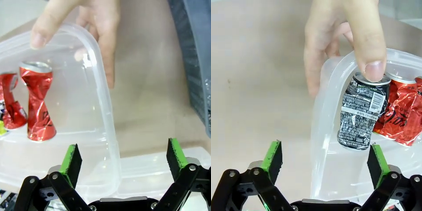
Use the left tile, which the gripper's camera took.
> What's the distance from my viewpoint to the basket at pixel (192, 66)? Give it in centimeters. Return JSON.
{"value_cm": 23.7}
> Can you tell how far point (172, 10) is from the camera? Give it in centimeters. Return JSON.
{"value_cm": 26.9}
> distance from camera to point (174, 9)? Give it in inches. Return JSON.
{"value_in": 9.9}
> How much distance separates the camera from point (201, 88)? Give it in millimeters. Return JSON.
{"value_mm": 207}
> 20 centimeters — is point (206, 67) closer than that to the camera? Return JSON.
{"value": false}
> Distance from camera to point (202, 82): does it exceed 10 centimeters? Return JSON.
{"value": true}
